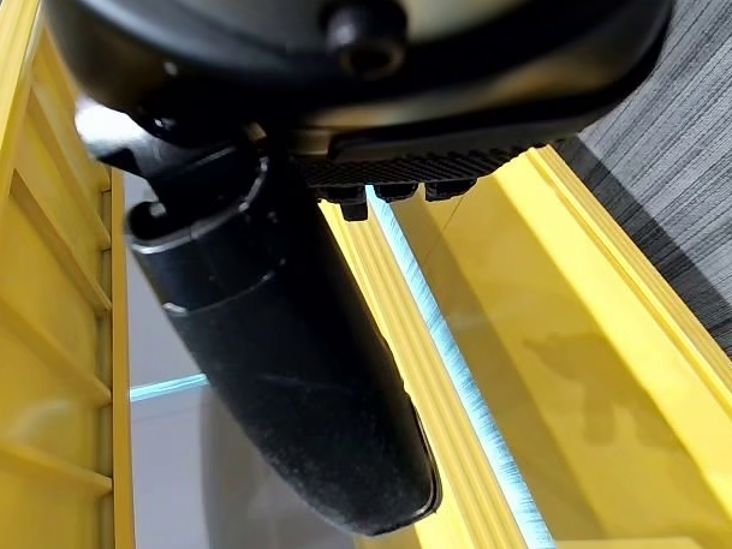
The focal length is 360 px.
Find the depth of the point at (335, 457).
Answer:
73 mm
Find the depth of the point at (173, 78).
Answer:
45 mm
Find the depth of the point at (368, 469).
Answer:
75 mm
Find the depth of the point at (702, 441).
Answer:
446 mm
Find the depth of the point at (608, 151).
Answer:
709 mm
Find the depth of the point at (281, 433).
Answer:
68 mm
